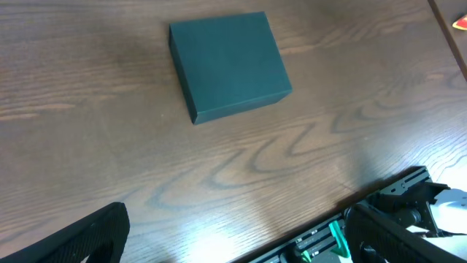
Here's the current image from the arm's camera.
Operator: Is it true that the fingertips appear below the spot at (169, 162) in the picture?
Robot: yes
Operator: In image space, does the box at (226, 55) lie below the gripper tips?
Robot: no
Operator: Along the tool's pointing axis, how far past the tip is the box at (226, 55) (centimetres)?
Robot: 39.8cm
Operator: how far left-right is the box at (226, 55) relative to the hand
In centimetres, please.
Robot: 1.7cm to the left
